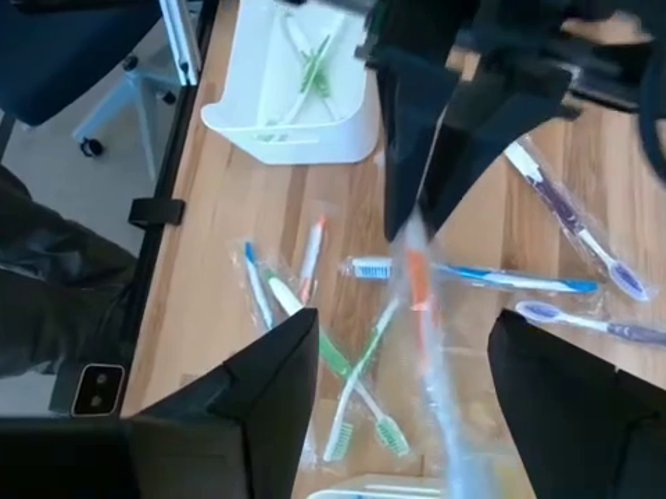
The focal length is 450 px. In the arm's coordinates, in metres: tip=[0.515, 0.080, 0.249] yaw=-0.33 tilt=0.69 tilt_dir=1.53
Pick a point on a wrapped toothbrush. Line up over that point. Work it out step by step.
Wrapped toothbrush: at (421, 312)
Going straight down, the gripper lands at: (425, 346)
Error right in the picture ≈ -0.001 m
Error up in the picture ≈ 0.011 m
Picture right, in the arm's axes = (cos(yaw), sin(yaw)) = (cos(-0.33), sin(-0.33)) = (0.946, -0.324)
Picture up, in the arm's axes = (-sin(yaw), cos(yaw)) = (0.324, 0.946)
Move = error right · picture right + error up · picture up = -0.001 · (0.946, -0.324) + 0.011 · (0.324, 0.946) = (0.003, 0.011) m
Goal = tip + move = (0.515, 0.080) + (0.003, 0.011) = (0.518, 0.091) m
Length of the move = √(0.003² + 0.011²) = 0.011 m
Already lined up (within 0.02 m)? 0.011 < 0.02, so yes
